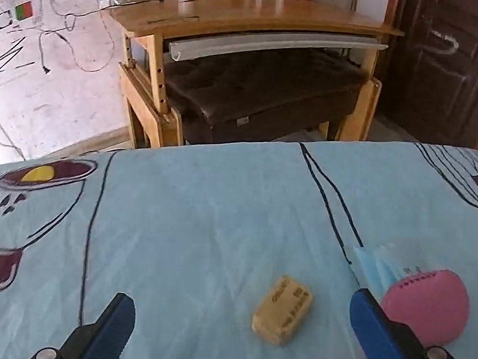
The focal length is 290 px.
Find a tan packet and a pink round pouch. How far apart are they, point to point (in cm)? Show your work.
Tan packet: at (282, 315), depth ≈ 13.2 cm
Pink round pouch: at (427, 312), depth ≈ 12.5 cm
Offset across the image ≈ 7.9 cm
Depth offset = 13.2 - 12.5 = 0.7 cm
Distance = √(offset across the image² + depth offset²) = √(7.9² + 0.7²) = 7.9 cm
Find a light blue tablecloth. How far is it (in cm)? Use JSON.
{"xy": [191, 236], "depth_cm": 17.0}
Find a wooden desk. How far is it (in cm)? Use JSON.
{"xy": [253, 17], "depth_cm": 70.8}
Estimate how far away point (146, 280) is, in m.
0.15
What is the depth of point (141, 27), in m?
0.56
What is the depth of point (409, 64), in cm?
141.4
